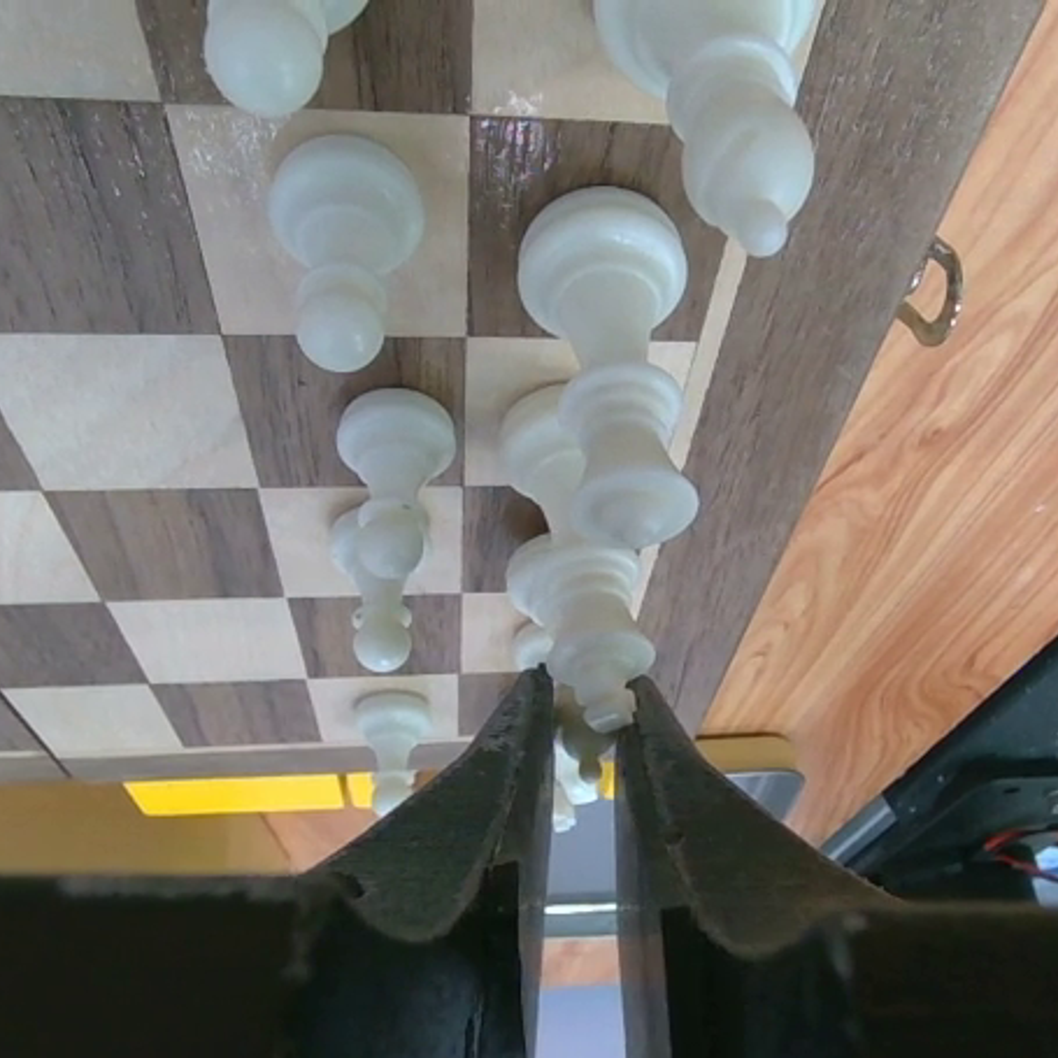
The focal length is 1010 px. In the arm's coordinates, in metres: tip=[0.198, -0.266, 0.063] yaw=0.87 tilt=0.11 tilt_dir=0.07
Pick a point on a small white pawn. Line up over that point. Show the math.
Small white pawn: at (347, 210)
Where the gripper would land: (574, 529)
Error right in the picture ≈ -0.023 m
Error up in the picture ≈ 0.071 m
Picture right, in the arm's axes = (cos(yaw), sin(yaw)) = (cos(0.87), sin(0.87)) = (0.645, 0.764)
Picture up, in the arm's axes = (-sin(yaw), cos(yaw)) = (-0.764, 0.645)
Move = error right · picture right + error up · picture up = -0.023 · (0.645, 0.764) + 0.071 · (-0.764, 0.645) = (-0.069, 0.028) m
New position = tip + move = (0.198, -0.266) + (-0.069, 0.028) = (0.129, -0.238) m
Distance to move = √((-0.069)² + 0.028²) = 0.074 m
Lined up to begin with (within 0.02 m)? 0.074 ≥ 0.02, so no
